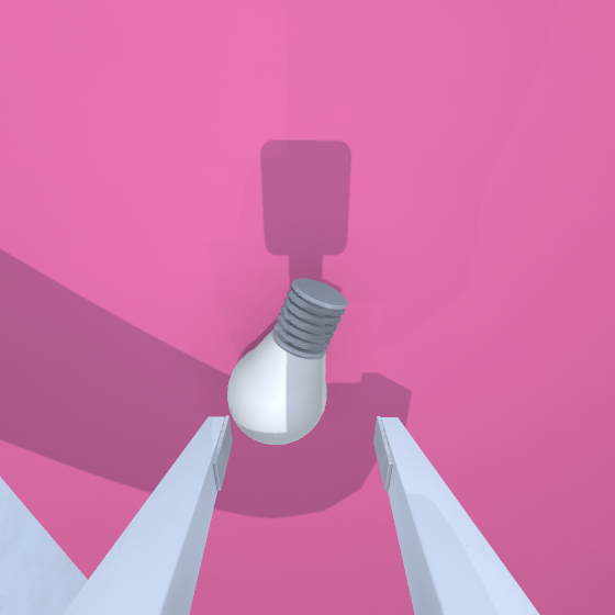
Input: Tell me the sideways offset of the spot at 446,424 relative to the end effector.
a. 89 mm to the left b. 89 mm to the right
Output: b
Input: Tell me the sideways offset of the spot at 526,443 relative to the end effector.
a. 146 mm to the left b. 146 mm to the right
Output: b
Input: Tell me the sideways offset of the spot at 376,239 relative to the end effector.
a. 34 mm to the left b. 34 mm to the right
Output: b
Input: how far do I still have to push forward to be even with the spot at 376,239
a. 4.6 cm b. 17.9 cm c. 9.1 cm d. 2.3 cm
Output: a
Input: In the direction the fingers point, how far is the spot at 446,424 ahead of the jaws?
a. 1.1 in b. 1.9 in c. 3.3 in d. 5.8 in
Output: b
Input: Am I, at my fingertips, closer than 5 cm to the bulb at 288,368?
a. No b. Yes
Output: b
